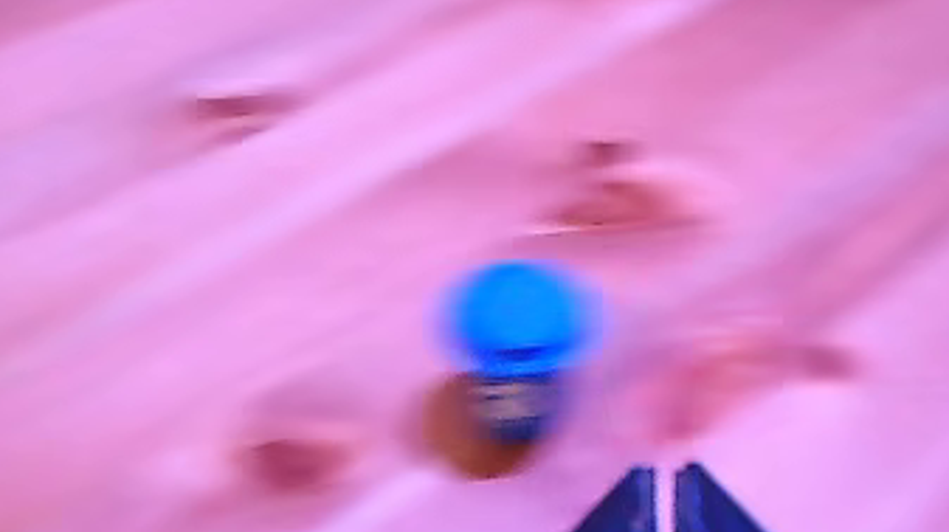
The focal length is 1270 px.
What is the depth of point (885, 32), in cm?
48.7
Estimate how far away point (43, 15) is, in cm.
46.3
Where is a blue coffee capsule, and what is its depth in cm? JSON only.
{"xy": [519, 311], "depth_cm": 31.4}
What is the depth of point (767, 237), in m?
0.399
